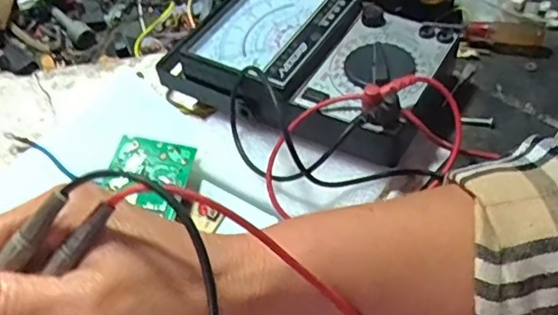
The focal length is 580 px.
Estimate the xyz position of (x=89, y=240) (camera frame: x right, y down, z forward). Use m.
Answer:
(-0.070, 0.031, 0.218)

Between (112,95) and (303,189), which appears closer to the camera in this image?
(303,189)

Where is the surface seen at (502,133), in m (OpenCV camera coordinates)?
(0.149, -0.016, 0.383)

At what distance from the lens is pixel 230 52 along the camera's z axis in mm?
396

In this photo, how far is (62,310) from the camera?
20.6cm

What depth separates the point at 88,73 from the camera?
0.448 m

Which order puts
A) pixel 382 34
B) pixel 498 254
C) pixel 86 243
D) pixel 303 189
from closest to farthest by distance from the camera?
pixel 86 243 → pixel 498 254 → pixel 303 189 → pixel 382 34

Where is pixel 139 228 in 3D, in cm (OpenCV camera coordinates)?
(-5.4, 2.8, 22.8)

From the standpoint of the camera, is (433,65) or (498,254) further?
(433,65)

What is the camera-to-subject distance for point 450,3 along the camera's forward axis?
0.453 metres

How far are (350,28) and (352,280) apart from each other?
20.7cm

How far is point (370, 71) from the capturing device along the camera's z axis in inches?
14.53

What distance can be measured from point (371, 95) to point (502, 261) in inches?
4.80

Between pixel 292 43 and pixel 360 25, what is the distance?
0.053m

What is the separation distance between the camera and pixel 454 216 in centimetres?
27.0

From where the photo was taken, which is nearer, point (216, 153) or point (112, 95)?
point (216, 153)

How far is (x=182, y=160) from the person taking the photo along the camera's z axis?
36.8 cm

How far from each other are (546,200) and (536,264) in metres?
0.029

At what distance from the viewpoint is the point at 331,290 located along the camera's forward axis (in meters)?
0.244

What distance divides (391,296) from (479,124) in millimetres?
181

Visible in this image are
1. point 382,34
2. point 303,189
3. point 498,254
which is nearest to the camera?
point 498,254

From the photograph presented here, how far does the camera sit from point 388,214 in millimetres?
272

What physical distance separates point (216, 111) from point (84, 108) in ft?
0.325
